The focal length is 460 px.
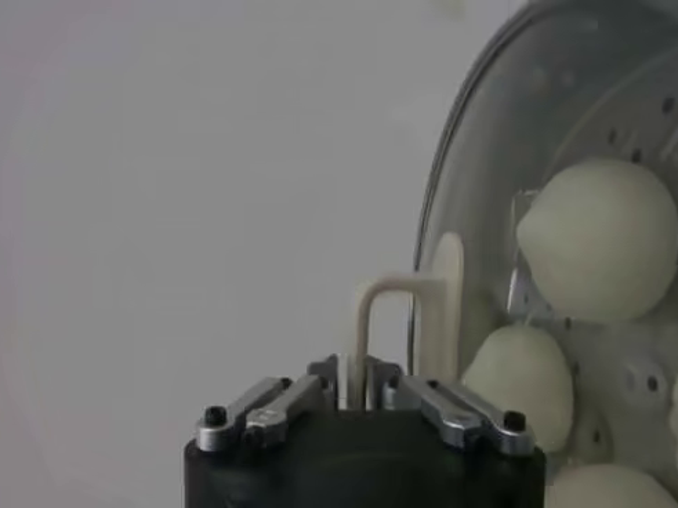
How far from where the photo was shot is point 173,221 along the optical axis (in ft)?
1.635

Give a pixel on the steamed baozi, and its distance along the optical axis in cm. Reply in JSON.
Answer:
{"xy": [598, 239], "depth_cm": 18.4}

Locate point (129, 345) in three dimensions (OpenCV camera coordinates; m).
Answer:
(-0.234, 0.102, 0.503)

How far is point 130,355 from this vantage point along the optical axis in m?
0.503

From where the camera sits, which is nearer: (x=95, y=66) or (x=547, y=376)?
(x=547, y=376)

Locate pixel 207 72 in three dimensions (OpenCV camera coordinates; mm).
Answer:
(-142, -197, 490)

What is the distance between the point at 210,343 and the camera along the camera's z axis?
19.94 inches

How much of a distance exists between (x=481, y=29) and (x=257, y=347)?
43.6 cm

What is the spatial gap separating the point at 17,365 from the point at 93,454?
131 mm

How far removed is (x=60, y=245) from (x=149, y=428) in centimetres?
22.7

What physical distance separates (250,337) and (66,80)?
34.4 centimetres

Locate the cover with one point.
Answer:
[445, 298]

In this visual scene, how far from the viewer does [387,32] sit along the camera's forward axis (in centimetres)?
50.2

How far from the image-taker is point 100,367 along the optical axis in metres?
0.502

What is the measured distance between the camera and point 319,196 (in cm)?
50.1

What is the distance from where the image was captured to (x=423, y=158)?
505mm

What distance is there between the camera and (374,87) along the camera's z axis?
501 millimetres
